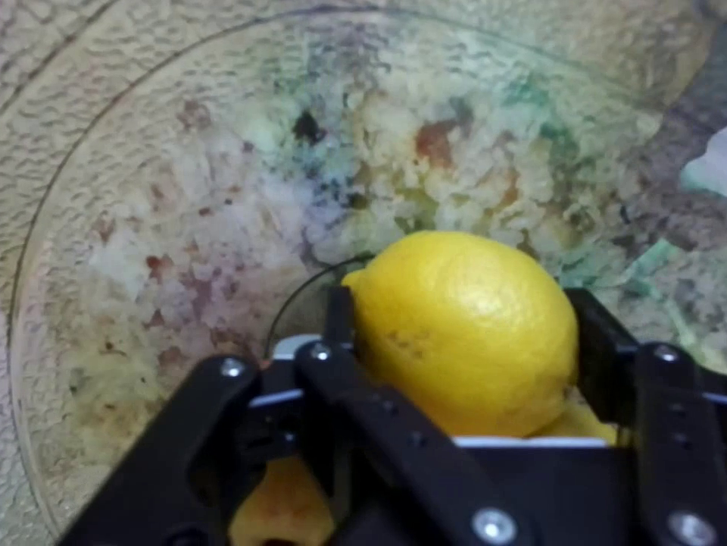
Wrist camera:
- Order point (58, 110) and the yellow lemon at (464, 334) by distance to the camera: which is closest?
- the yellow lemon at (464, 334)
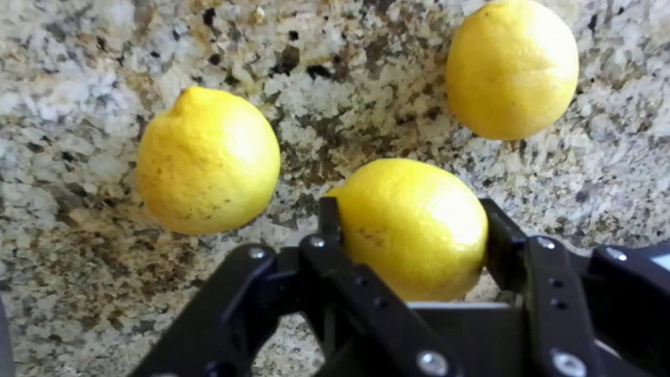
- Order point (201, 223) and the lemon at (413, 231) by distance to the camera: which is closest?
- the lemon at (413, 231)
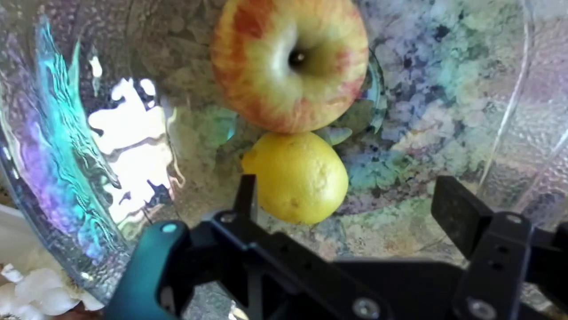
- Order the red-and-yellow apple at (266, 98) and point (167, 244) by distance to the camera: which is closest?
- point (167, 244)
